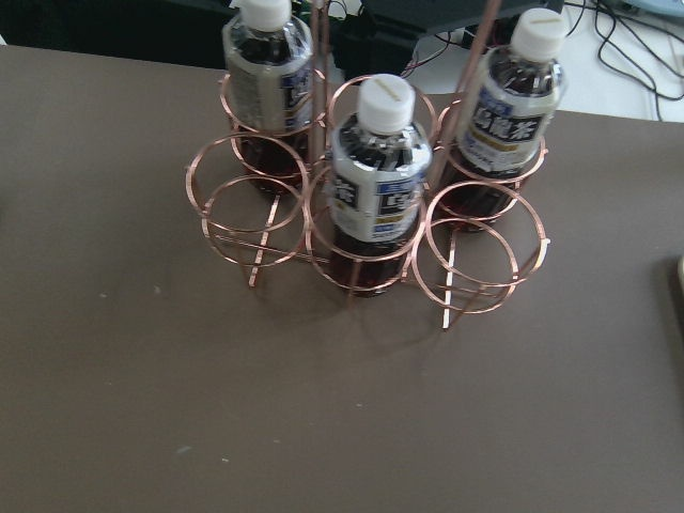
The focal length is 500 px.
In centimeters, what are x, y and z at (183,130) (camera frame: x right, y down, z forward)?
(-17.7, -14.3, 55.2)

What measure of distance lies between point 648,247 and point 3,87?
731 mm

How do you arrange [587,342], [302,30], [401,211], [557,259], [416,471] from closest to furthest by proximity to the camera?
[401,211]
[302,30]
[416,471]
[587,342]
[557,259]

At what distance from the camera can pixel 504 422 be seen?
42.5 centimetres

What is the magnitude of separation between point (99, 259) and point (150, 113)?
0.584 ft

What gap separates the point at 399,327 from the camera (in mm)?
459

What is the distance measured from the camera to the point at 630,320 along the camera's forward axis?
451 millimetres

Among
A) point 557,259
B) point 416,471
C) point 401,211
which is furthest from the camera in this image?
point 557,259

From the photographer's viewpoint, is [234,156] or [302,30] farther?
[234,156]

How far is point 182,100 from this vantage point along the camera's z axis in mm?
567

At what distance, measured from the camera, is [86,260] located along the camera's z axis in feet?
1.641

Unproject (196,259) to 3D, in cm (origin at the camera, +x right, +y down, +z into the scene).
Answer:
(-14.6, 0.0, 49.5)

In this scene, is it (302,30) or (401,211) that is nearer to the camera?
(401,211)

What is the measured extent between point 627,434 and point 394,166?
0.310m

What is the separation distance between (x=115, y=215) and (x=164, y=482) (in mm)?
268

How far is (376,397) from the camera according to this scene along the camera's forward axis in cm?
43.8

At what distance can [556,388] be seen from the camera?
43.3cm

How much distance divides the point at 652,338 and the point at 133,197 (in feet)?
1.715

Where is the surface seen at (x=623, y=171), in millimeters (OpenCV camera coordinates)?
(286, -89, 504)

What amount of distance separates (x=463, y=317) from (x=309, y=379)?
15.2 cm

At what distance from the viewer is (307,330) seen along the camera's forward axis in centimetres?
46.3

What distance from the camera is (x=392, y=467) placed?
0.417m

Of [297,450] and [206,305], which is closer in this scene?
[297,450]
